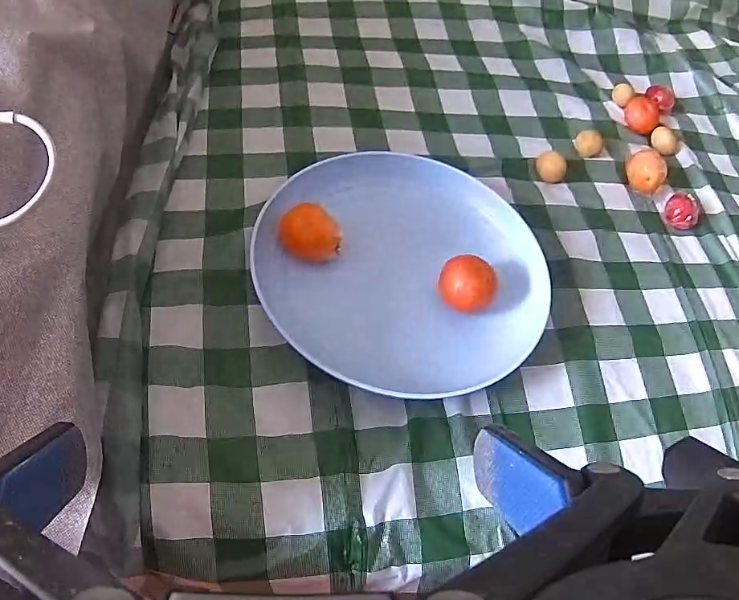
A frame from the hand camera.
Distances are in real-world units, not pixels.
dist pixel (222, 160) to pixel (321, 157) ... 7.7 cm
dist pixel (71, 322) to pixel (681, 229) ... 48.2 cm
dist pixel (222, 339) to pixel (736, 583) ... 32.5 cm
pixel (71, 322) vs pixel (736, 583) farther ... pixel (71, 322)
estimated depth of pixel (222, 339) ... 35.4 cm
distance camera to pixel (222, 160) ... 44.2 cm
pixel (386, 414) camera range ... 34.3 cm
